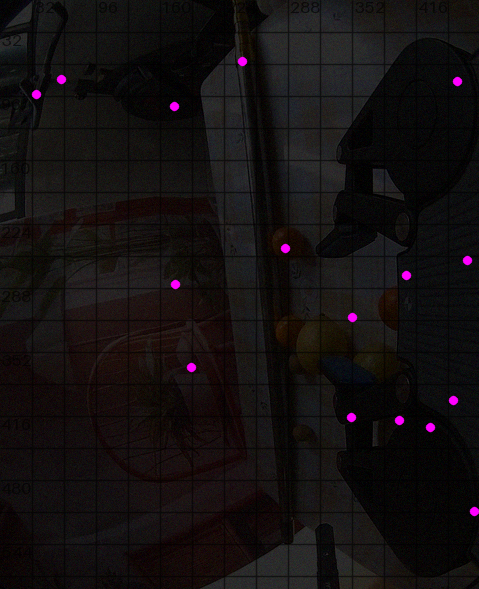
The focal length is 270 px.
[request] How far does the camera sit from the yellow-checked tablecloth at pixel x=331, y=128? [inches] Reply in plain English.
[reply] Approximately 9.2 inches.
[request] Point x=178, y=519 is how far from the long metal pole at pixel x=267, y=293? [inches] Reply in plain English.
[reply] Roughly 24.2 inches.
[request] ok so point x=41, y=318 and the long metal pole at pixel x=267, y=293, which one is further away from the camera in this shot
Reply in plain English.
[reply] Point x=41, y=318 is further away.
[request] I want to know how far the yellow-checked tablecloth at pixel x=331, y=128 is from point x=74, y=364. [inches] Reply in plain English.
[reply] Looks like 28.4 inches.
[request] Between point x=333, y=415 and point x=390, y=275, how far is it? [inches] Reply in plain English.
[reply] My estimate is 8.0 inches.
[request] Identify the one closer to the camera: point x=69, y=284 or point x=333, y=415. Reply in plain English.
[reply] That would be point x=333, y=415.
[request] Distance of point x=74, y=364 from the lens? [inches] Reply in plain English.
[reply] About 22.6 inches from the camera.
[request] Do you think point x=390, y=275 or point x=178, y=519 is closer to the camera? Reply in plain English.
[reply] The nearer one is point x=390, y=275.
